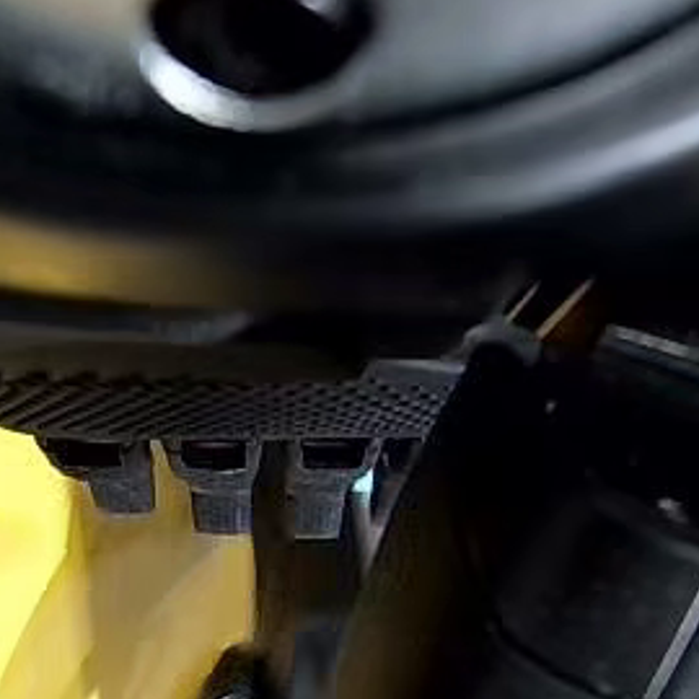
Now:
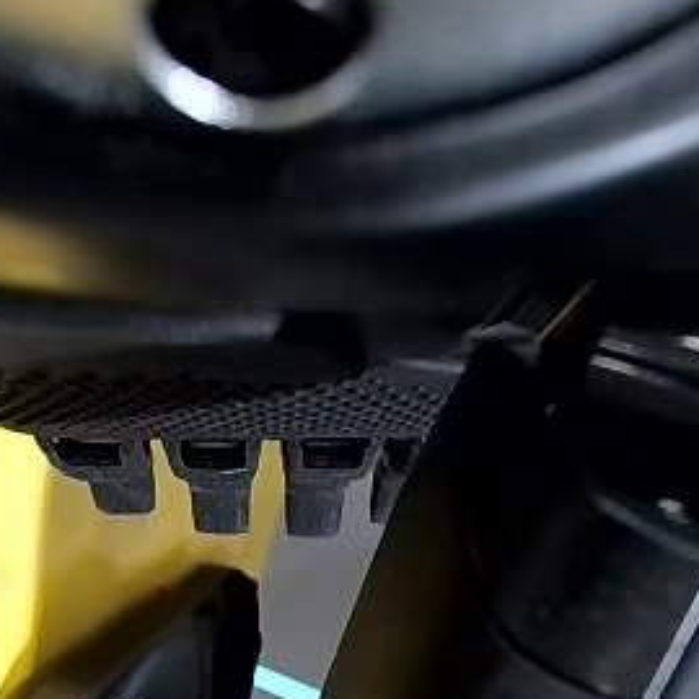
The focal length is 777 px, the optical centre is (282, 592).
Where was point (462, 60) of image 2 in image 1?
on the gripper
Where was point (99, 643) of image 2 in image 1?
hidden
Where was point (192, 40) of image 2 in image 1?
on the gripper
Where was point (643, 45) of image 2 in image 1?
on the gripper
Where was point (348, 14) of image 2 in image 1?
on the gripper
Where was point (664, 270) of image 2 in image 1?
on the gripper
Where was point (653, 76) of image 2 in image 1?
on the gripper
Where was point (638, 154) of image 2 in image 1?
on the gripper
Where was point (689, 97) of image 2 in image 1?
on the gripper
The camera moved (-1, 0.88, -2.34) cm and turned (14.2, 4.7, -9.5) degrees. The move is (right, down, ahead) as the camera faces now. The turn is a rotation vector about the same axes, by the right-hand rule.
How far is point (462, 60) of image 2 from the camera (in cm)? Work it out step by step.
In image 1: it moves with the camera, so can't triangulate
Depth ≈ 4.0 cm
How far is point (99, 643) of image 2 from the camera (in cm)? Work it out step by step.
In image 1: hidden, so can't triangulate
Depth ≈ 38.9 cm
